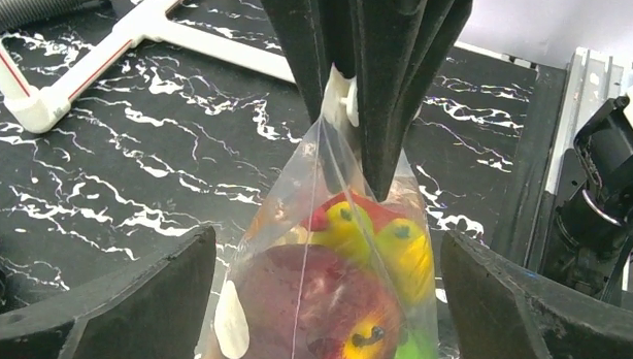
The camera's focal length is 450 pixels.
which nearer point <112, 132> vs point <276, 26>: Point <276, 26>.
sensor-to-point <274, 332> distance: 16.3 centimetres.
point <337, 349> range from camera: 16.3 centimetres.
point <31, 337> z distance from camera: 6.3 centimetres.
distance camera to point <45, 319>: 7.6 centimetres.
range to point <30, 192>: 45.6 centimetres.
